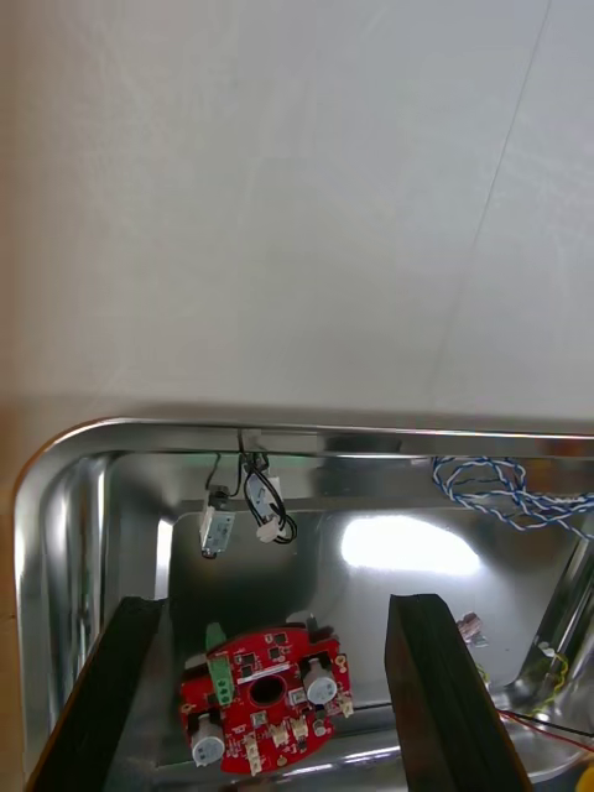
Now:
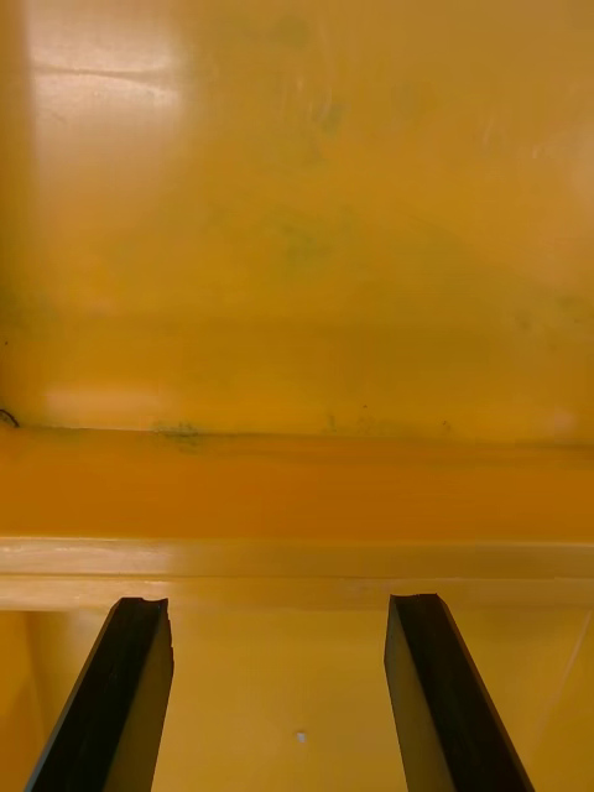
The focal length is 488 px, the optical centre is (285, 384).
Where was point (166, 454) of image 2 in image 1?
out of view
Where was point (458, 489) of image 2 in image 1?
out of view
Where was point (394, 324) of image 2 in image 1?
out of view
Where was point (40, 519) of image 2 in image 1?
out of view
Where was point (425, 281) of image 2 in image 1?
out of view
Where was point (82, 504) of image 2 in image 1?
out of view
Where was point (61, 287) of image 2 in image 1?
out of view
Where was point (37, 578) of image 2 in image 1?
out of view
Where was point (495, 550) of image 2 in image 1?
out of view
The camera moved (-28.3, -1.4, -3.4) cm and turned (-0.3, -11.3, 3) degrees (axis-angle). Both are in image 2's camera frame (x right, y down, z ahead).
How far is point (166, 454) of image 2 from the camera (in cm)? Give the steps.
Match in image 1: out of view, so can't triangulate
Estimated depth ≈ 19.5 cm
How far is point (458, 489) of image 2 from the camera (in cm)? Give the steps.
Match in image 1: out of view, so can't triangulate
Estimated depth ≈ 18.8 cm
